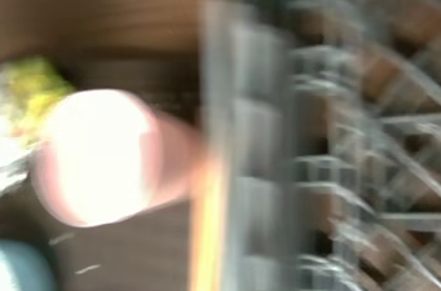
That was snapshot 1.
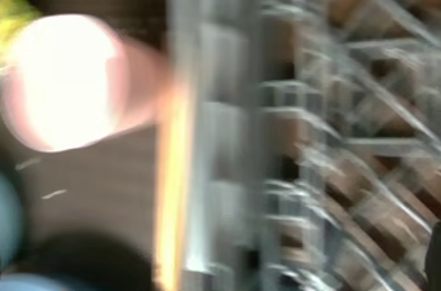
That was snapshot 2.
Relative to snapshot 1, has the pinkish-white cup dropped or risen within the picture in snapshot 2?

Risen.

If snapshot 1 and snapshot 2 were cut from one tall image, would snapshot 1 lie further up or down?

Up.

